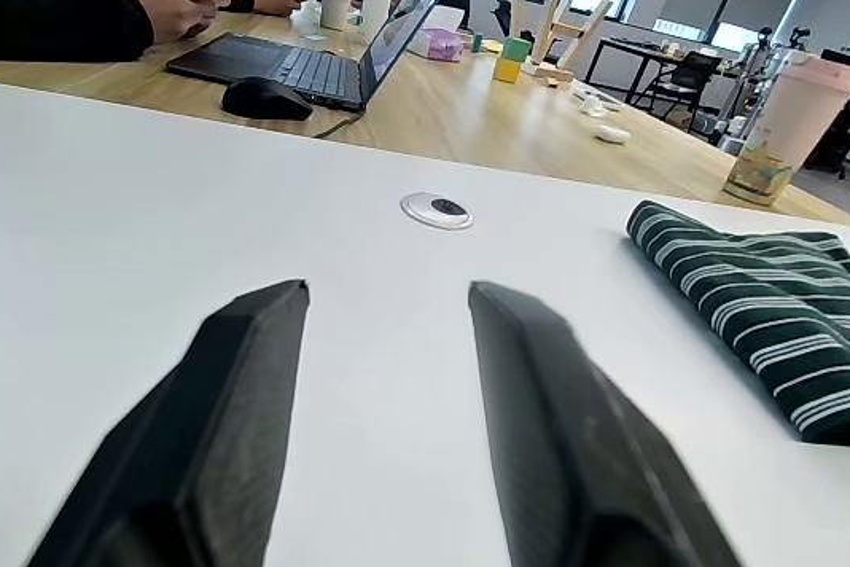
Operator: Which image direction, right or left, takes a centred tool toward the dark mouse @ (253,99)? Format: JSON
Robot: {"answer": "left"}
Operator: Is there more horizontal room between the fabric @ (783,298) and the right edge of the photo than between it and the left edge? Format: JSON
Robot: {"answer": "no"}
